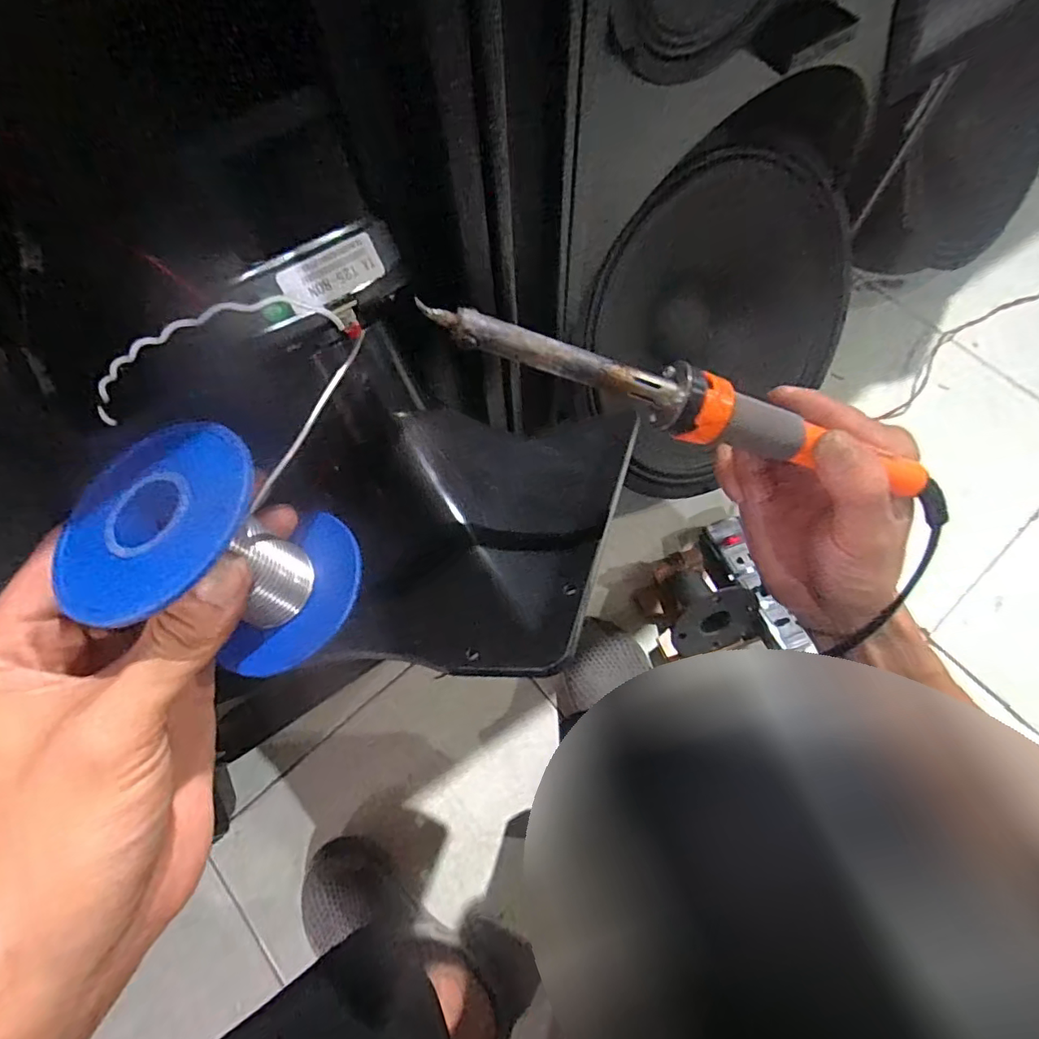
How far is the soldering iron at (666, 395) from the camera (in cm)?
20.8
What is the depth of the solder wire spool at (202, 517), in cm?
18.1
